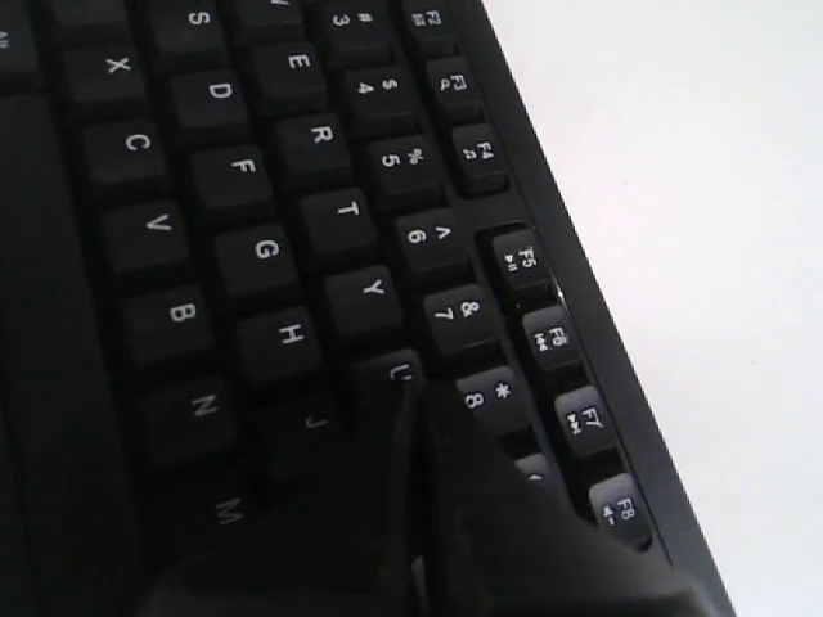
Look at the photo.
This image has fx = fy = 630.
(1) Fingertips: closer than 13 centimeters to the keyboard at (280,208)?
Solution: Yes
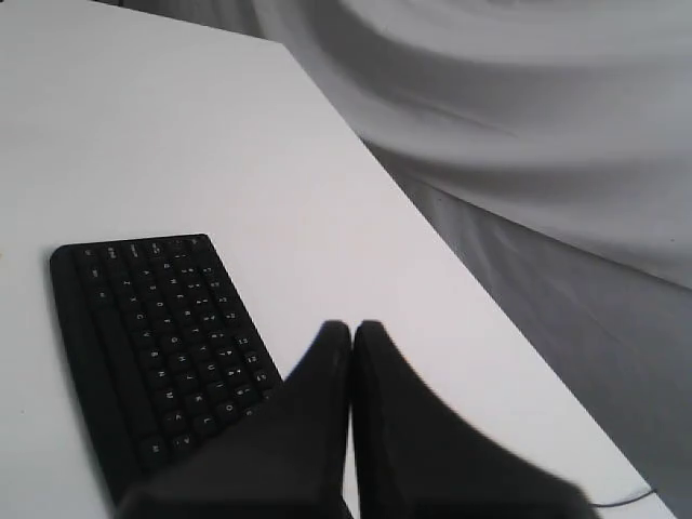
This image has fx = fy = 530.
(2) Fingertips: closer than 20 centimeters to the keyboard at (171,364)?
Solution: No
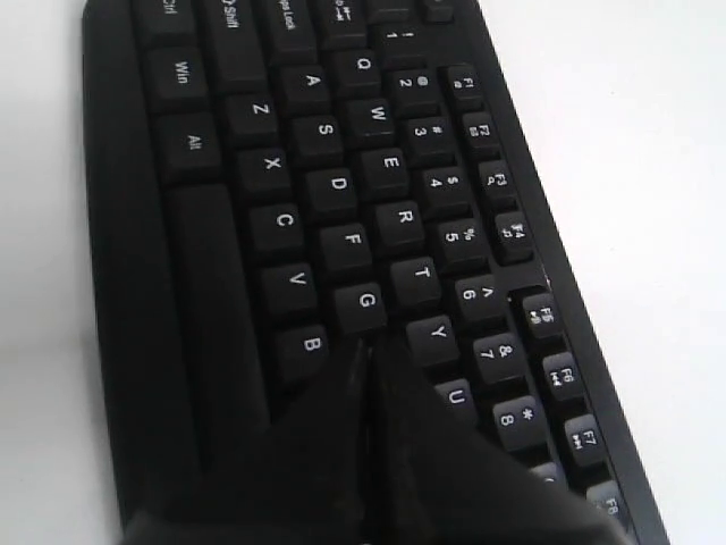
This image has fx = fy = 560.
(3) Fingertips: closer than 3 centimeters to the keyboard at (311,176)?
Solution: No
